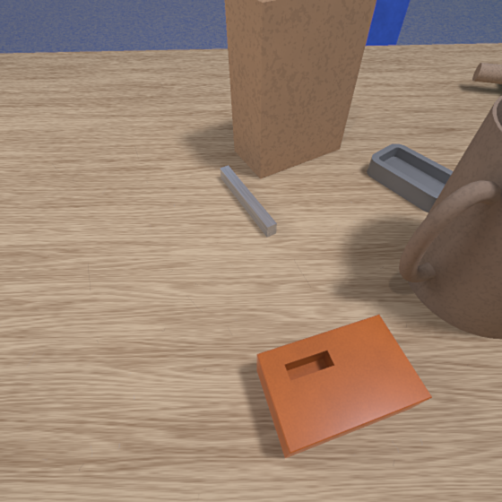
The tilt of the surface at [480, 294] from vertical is 1°.
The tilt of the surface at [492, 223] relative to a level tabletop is 89°.
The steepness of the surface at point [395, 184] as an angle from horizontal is 90°.
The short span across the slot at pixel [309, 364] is 8 mm.
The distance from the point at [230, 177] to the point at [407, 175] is 166 mm.
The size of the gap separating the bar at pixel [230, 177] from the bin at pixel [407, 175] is 118 mm.
